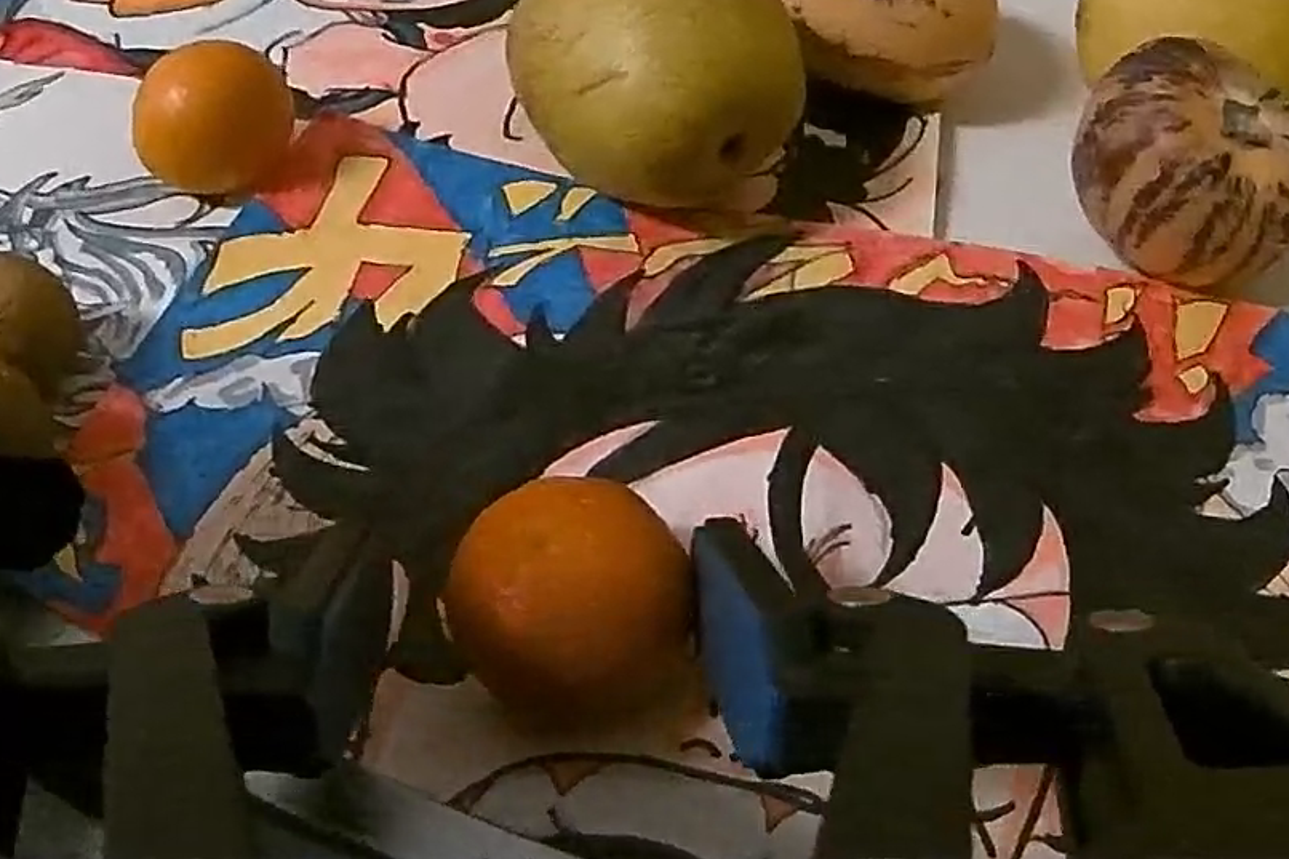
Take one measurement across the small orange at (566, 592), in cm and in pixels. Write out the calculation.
Real span ≈ 3.5 cm
Endpoints: (549, 477), (587, 728)
Apparent span = √((587 - 549)² + (728 - 477)²) = 254 px
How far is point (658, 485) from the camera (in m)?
0.192
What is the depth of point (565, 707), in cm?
15.2
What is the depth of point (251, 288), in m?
0.231
